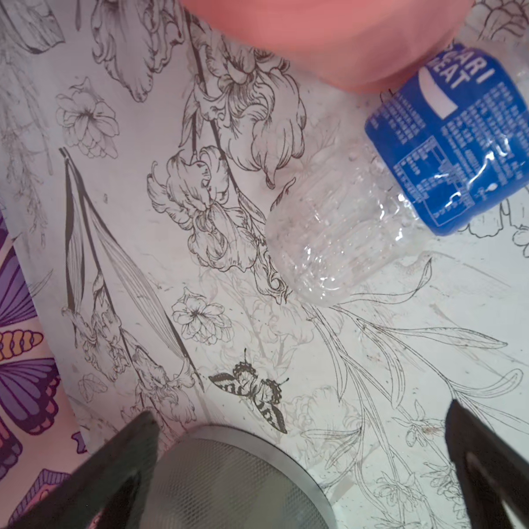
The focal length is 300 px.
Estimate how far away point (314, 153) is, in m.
0.191
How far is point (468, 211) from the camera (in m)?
0.125
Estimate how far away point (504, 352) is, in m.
0.195
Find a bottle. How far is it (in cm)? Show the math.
Location: (464, 135)
Edge pixels: (414, 75), (512, 192)
Size in the image = sqrt((512 - 414)^2 + (192 - 75)^2) = 153 px
Real size ≈ 5.9 cm
Distance from the camera = focal length * real size / size in the image = 300 * 5.9 / 153 = 11.6 cm
